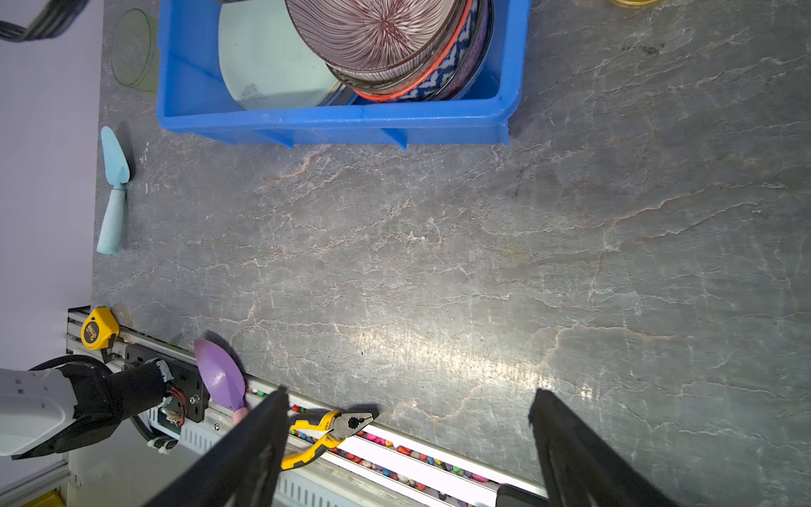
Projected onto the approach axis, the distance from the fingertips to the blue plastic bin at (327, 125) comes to 0.18 m.
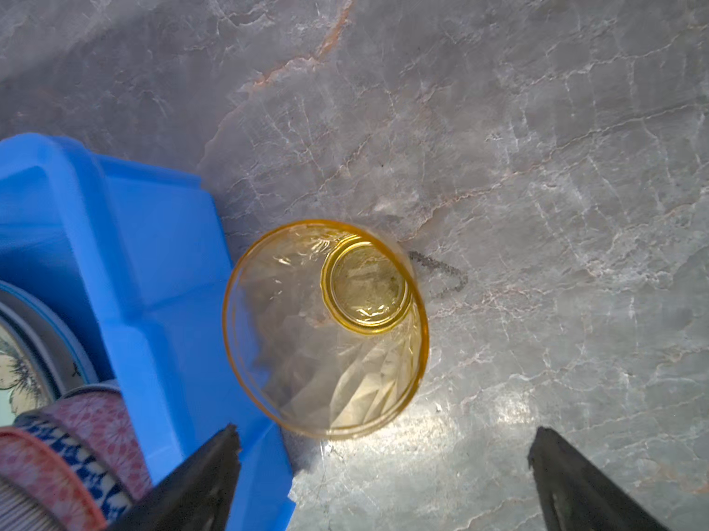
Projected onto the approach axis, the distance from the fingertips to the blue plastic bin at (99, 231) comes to 0.06 m.
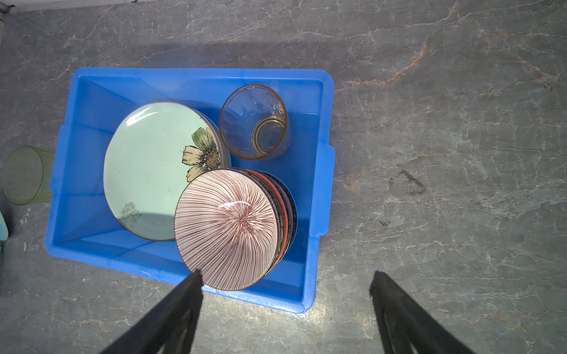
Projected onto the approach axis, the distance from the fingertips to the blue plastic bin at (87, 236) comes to 0.17 m.
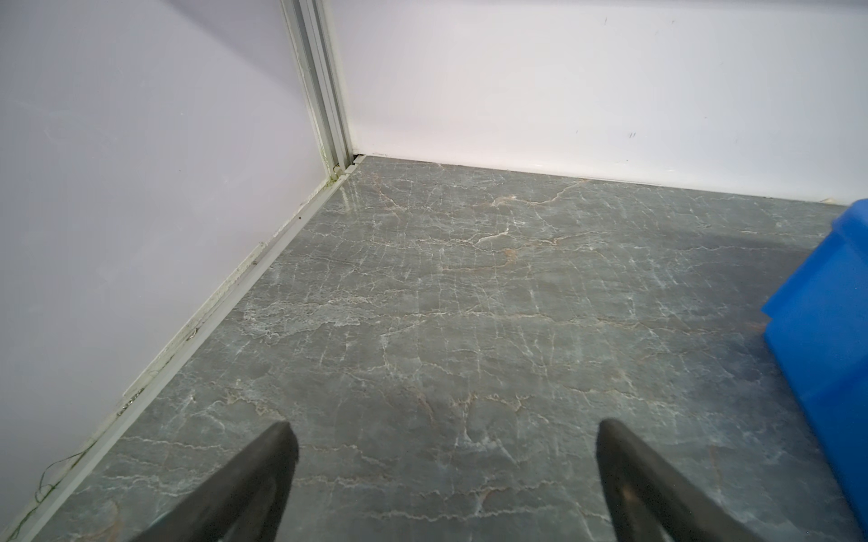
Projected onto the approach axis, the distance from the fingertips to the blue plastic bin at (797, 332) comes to 0.09 m.
